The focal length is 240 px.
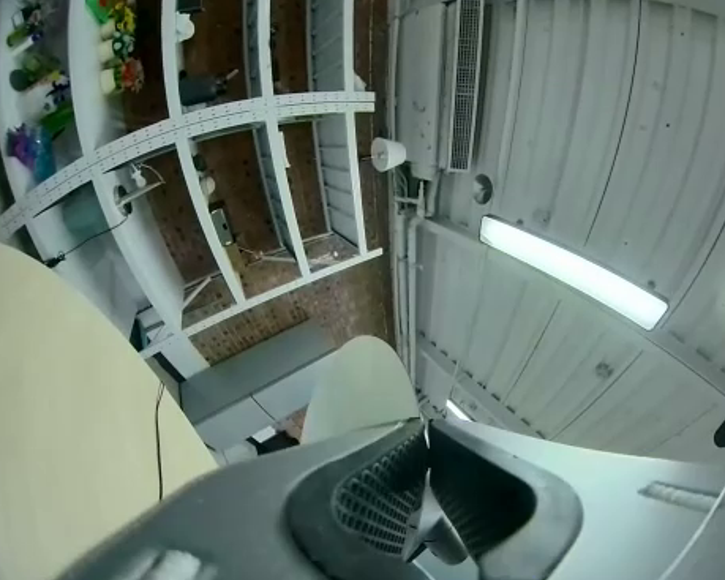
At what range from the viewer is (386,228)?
2445 mm

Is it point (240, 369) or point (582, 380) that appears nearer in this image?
point (582, 380)

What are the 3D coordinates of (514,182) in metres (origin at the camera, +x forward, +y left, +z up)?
(1.397, -1.039, 0.798)

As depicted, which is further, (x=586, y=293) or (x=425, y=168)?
(x=425, y=168)

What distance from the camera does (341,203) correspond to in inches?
65.99

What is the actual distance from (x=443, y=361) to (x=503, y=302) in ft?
4.734

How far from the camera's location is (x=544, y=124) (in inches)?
41.15

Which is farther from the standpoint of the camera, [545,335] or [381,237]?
[381,237]

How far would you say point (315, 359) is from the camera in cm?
197.9

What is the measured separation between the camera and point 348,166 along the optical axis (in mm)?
1370

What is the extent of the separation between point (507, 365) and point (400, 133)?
2.443 meters

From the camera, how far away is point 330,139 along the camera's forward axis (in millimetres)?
1468

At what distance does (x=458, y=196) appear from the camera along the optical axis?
1899 millimetres

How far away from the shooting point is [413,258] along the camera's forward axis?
2.252 meters

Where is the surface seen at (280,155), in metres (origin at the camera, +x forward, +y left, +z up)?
(1.122, 0.427, 0.659)

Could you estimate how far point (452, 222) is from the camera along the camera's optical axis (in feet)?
6.675

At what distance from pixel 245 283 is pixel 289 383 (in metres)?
0.890

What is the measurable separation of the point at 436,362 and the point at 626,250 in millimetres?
2560

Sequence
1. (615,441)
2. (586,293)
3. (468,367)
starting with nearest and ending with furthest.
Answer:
1. (586,293)
2. (615,441)
3. (468,367)

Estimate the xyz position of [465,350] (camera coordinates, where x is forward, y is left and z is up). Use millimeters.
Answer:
(2563, -1194, -715)

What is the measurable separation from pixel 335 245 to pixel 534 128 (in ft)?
5.722

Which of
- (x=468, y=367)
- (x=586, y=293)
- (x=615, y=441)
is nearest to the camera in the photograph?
(x=586, y=293)

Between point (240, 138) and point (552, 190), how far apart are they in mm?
2089
